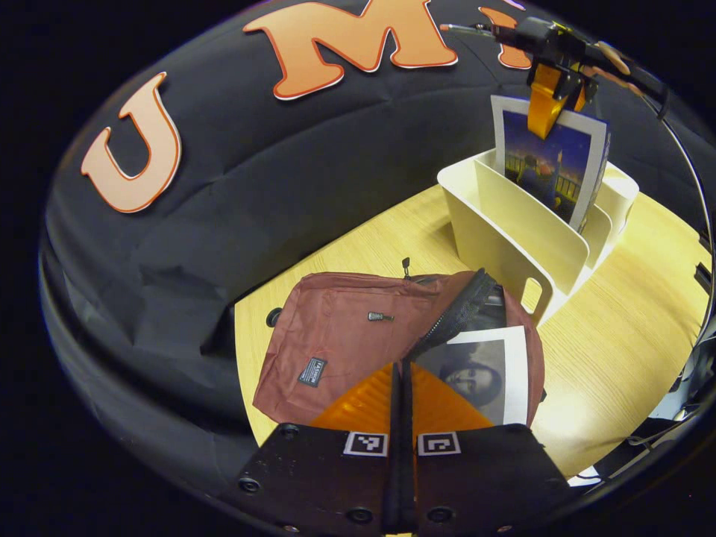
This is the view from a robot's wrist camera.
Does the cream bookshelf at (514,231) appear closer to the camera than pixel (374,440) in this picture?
No.
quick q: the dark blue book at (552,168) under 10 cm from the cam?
No.
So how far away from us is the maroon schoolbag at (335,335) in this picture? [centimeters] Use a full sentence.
Seen from the camera, the maroon schoolbag at (335,335) lies at a depth of 36.4 cm.
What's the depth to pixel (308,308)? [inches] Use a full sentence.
The z-distance from the camera to pixel (308,308) is 16.1 in.
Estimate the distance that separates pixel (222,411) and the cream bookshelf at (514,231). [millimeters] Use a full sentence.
The straight-line distance between pixel (222,411) and the cream bookshelf at (514,231) is 881 mm.
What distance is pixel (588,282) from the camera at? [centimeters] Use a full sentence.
Pixel (588,282) lies at roughly 27.2 cm from the camera.
